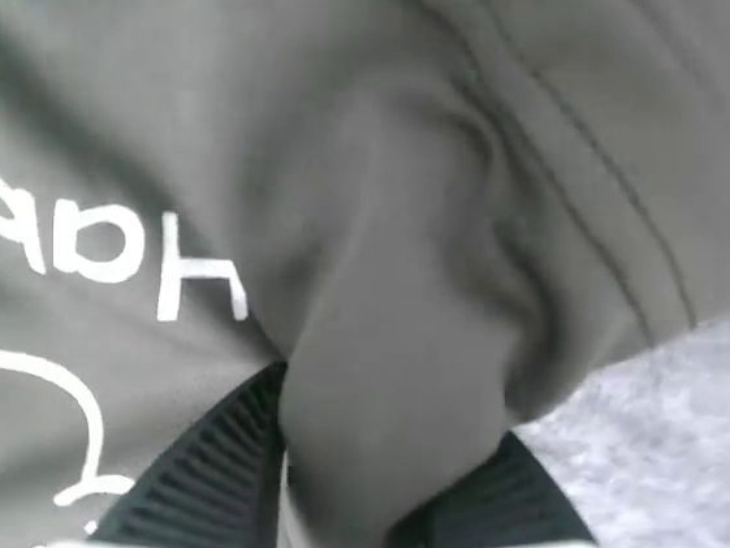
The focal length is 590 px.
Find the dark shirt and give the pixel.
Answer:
[393,227]

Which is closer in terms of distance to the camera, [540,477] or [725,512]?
[540,477]

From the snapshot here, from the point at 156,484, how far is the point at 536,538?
0.056 meters

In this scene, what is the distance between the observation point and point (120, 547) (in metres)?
0.078

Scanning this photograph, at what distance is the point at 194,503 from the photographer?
0.088 m

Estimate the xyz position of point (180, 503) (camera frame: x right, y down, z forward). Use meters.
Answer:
(-0.027, 0.034, 0.087)

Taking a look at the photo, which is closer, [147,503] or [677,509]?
[147,503]

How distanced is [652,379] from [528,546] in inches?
1.94

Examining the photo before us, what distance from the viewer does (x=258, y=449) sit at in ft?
0.331

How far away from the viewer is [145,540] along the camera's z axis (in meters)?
0.080

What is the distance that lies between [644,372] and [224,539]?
81 millimetres

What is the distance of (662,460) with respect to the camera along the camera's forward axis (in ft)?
0.398

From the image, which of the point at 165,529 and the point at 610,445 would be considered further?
the point at 610,445

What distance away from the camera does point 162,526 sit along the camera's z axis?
0.083 metres

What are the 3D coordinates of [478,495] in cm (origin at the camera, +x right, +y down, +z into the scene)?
(1.8, 3.4, 9.0)

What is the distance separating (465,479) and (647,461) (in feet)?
0.168

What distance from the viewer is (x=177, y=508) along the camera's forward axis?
0.087 m

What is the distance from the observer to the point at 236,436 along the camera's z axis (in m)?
0.102
